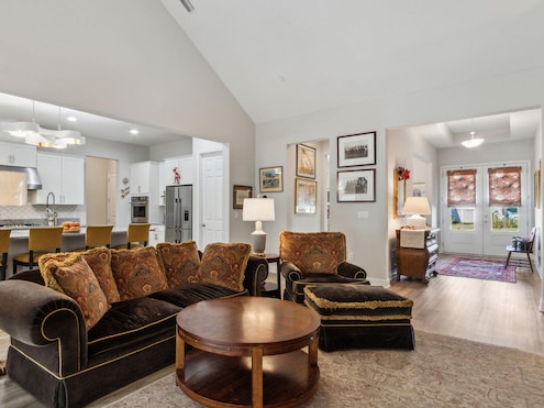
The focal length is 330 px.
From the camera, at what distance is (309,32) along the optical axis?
4359 millimetres

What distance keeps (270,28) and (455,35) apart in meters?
2.17

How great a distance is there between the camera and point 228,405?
174 cm

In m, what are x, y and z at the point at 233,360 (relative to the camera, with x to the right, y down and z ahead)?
(-0.27, 1.07, 2.23)

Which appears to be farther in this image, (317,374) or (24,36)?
(24,36)

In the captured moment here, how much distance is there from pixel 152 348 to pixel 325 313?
4.57ft

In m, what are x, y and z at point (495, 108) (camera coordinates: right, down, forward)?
(2.71, -1.17, 4.36)

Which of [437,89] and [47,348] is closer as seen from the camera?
[47,348]

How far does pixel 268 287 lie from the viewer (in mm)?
3812

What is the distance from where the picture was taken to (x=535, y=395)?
2235mm

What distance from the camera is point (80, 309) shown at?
6.17 feet

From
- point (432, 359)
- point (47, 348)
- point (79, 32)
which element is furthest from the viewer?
point (79, 32)

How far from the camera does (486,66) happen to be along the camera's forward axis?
4.29 metres

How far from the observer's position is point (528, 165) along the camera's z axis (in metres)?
8.43

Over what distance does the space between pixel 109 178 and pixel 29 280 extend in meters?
7.15

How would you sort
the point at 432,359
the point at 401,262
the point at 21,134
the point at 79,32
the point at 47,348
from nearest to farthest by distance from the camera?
the point at 47,348, the point at 432,359, the point at 79,32, the point at 21,134, the point at 401,262

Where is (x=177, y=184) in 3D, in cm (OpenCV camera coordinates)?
(-211, -43, 714)

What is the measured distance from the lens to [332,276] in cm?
369

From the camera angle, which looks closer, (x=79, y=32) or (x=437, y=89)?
(x=79, y=32)

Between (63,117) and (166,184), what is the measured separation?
2459mm

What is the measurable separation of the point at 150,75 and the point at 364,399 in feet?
13.8

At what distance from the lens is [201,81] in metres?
5.07

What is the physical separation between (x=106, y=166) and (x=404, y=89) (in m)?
7.56
